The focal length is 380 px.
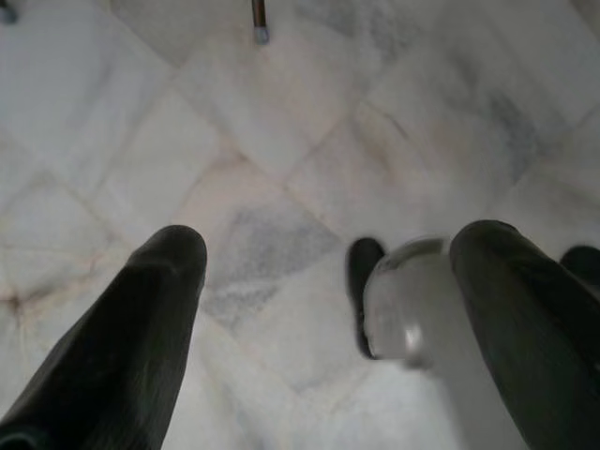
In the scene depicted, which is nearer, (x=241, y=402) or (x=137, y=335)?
(x=137, y=335)

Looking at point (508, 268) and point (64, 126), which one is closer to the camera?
point (508, 268)

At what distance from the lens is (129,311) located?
0.064 metres

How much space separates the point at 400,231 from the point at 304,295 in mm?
184

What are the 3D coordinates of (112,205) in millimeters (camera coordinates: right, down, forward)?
(-322, -32, 638)

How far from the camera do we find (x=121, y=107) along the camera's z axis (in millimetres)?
633

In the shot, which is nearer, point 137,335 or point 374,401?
point 137,335

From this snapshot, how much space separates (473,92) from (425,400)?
491 millimetres

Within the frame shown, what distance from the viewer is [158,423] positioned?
0.071 meters

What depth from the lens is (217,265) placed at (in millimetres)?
628

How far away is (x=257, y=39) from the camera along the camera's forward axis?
612 mm

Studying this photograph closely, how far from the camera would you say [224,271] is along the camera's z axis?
24.73 inches

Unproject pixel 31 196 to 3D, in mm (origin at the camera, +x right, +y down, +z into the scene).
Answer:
(-461, -48, 642)

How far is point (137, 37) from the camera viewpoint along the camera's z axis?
633mm

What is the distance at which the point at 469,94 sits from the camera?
23.49 inches

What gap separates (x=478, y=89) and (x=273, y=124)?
325 millimetres

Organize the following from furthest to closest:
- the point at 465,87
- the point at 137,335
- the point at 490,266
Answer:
the point at 465,87, the point at 490,266, the point at 137,335

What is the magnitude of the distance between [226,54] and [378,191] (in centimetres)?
33.1

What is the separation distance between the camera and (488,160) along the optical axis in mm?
595

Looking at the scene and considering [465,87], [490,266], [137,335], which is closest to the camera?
[137,335]

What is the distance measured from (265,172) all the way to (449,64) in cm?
33.4

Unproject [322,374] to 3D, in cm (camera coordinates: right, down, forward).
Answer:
(2.9, 24.1, 61.7)

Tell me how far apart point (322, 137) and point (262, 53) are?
167 mm
